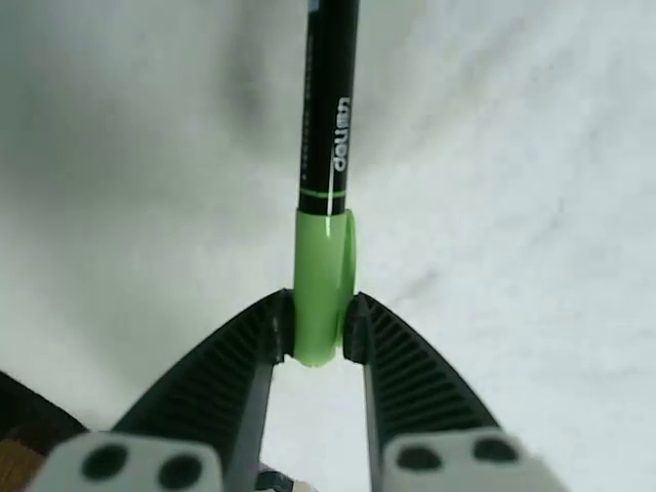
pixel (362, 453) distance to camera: 22.6cm
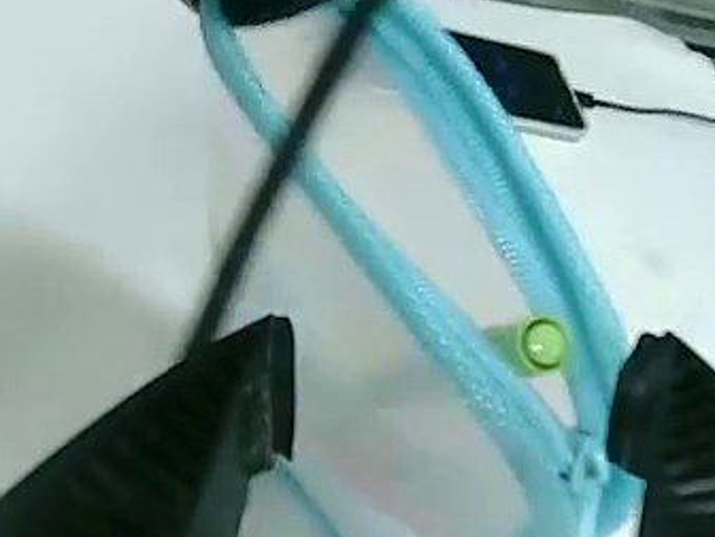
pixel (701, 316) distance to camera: 49.1cm
